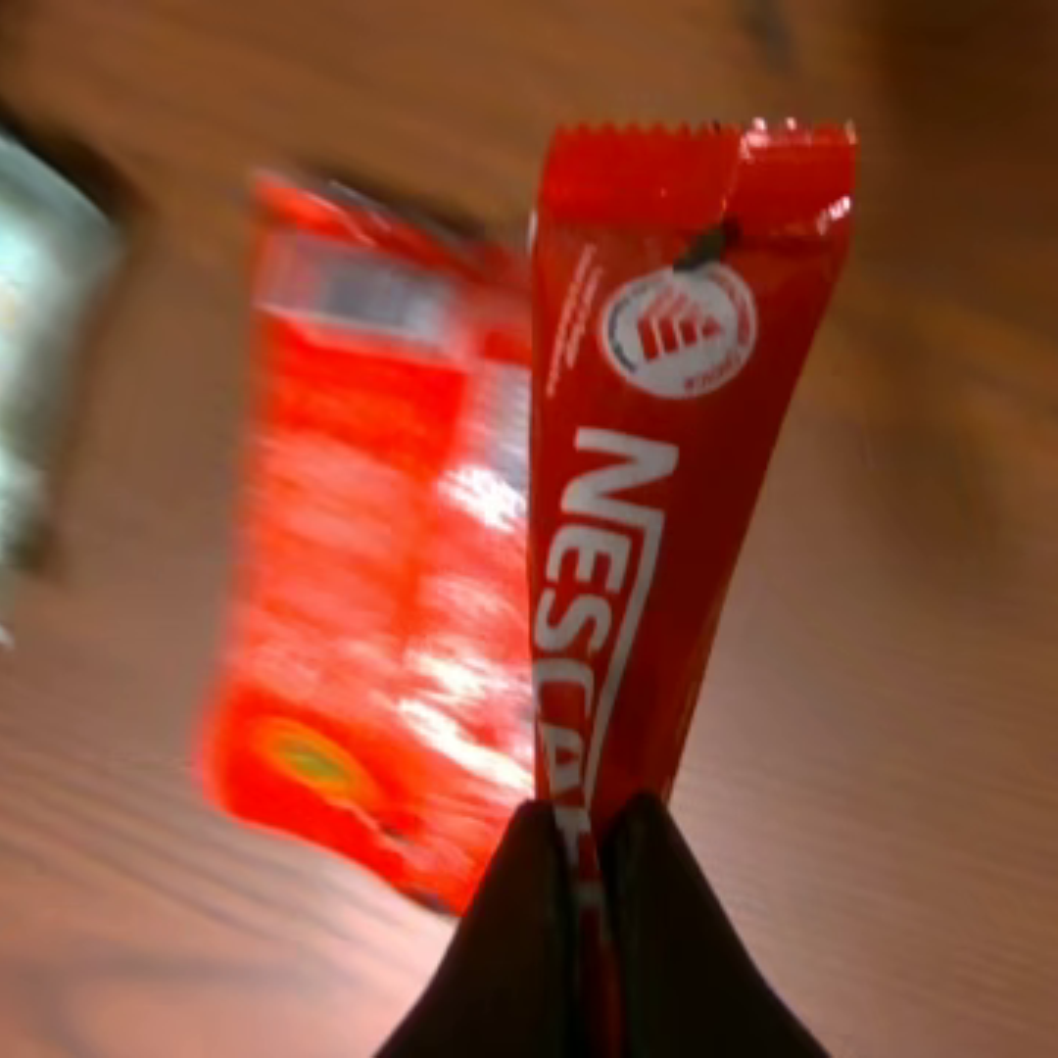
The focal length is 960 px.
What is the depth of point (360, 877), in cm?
26.0
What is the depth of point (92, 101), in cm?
24.5
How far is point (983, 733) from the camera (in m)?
0.23
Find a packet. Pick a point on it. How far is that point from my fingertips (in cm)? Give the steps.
Where the fingertips would meet: pixel (568, 875), depth ~ 9.5 cm
Packet: pixel (374, 700), depth ~ 21.9 cm
Ahead = object depth - fingertip depth = 21.9 - 9.5 = 12.4 cm
Right of the fingertips ~ -4.5 cm
Down from the fingertips ~ 0.6 cm
Distance = sqrt(ahead**2 + right**2 + down**2) = sqrt(12.4**2 + (-4.5)**2 + 0.6**2) = 13.2 cm
